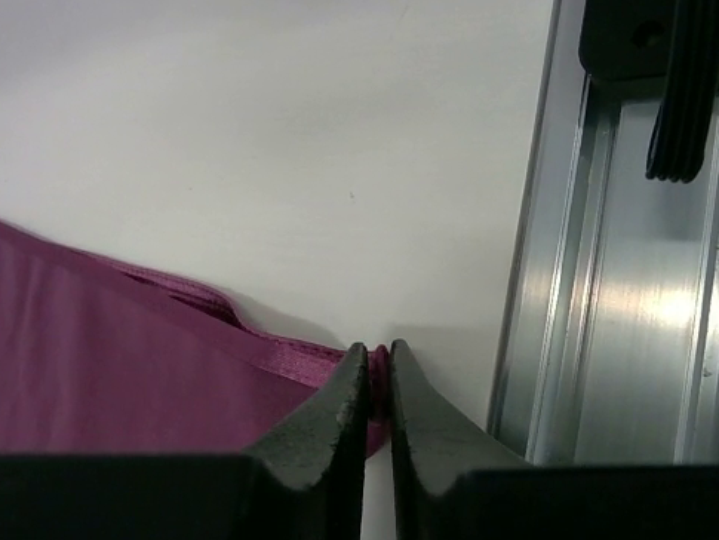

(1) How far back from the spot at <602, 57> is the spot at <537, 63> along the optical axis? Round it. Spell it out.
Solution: two centimetres
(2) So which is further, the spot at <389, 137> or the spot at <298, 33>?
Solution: the spot at <298, 33>
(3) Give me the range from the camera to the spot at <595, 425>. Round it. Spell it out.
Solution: twelve centimetres
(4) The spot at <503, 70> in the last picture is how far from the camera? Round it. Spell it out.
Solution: sixteen centimetres
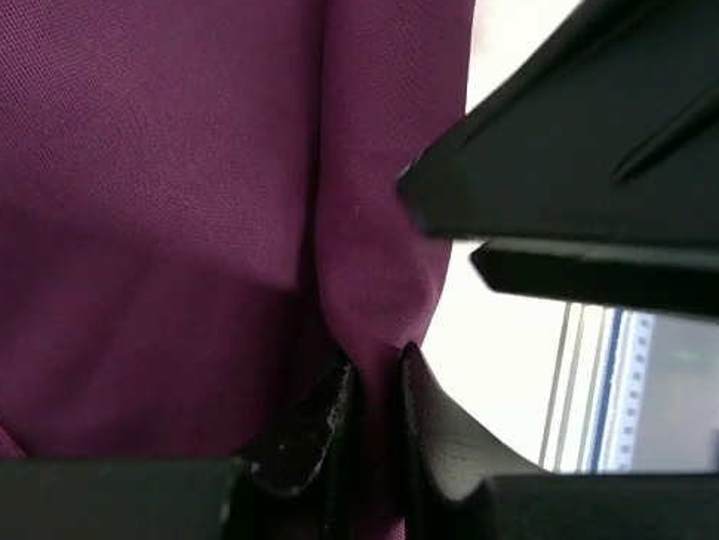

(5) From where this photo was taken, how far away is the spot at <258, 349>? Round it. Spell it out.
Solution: thirteen centimetres
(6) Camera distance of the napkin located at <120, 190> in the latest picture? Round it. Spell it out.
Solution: eleven centimetres
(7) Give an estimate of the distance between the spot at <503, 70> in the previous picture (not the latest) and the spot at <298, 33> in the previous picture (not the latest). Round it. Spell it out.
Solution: nine centimetres
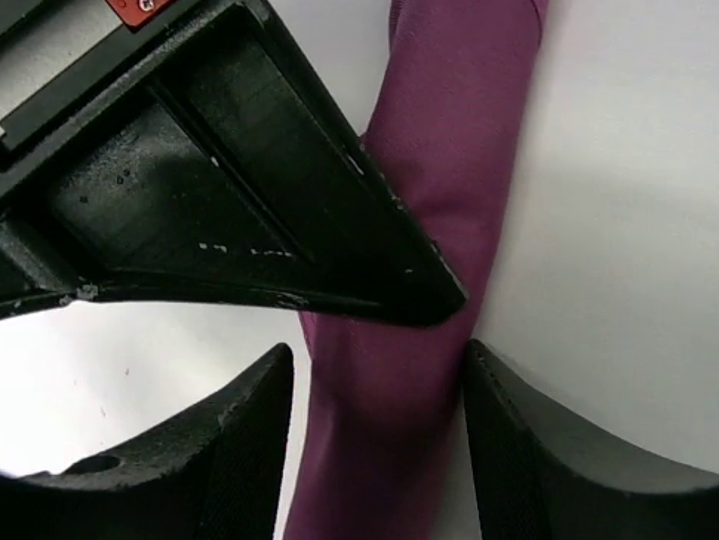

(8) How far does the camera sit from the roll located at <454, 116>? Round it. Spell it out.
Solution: fourteen centimetres
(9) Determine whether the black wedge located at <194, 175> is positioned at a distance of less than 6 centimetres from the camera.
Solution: no
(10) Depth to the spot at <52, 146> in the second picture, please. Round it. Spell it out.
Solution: ten centimetres
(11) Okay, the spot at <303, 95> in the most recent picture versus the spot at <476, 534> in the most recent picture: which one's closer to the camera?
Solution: the spot at <303, 95> in the most recent picture
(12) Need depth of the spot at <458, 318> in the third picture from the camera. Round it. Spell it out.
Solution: fourteen centimetres
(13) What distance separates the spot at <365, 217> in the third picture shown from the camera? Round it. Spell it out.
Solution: twelve centimetres
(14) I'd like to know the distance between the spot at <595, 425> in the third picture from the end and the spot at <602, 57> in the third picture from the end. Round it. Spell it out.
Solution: eight centimetres
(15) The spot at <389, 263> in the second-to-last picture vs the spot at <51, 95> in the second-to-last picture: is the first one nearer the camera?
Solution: no
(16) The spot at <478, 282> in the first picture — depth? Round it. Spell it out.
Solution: fifteen centimetres
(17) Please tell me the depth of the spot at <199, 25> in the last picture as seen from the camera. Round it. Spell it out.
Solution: ten centimetres
